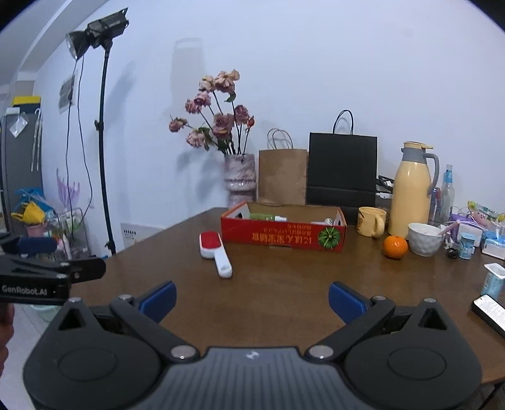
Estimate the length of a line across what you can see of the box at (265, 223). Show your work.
Physical size ≈ 32.4 cm
Edge pixels: (221, 220), (346, 230)
Size in the image = √((346 - 221)² + (230 - 220)²) = 125 px
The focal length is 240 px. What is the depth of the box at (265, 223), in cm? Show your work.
Distance = focal length · physical size / size in the image = 240 · 32.4 / 125 = 62.2 cm
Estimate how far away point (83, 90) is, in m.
1.264
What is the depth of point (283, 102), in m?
0.875
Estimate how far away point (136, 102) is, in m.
1.122
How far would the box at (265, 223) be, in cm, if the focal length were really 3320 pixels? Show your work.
Distance = focal length · physical size / size in the image = 3320 · 32.4 / 125 = 860.5 cm
